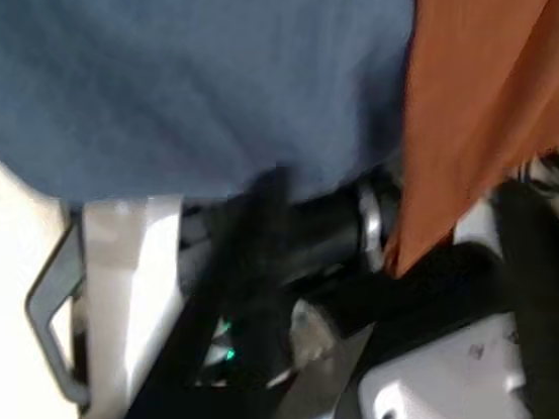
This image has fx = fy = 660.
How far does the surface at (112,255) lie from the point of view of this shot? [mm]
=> About 631 mm.
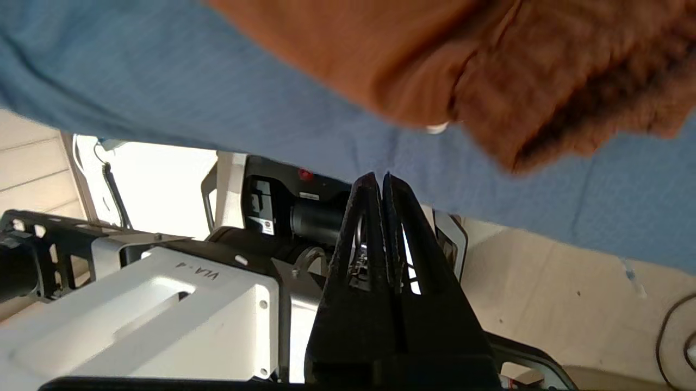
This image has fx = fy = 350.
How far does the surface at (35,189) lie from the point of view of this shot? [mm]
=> About 1313 mm.
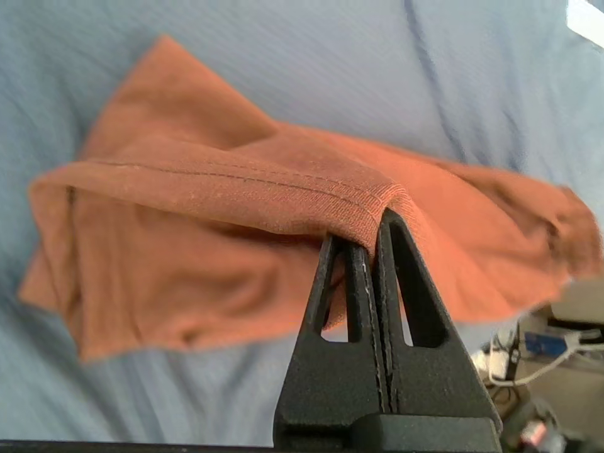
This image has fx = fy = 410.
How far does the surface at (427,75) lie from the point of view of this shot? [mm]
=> About 375 mm.
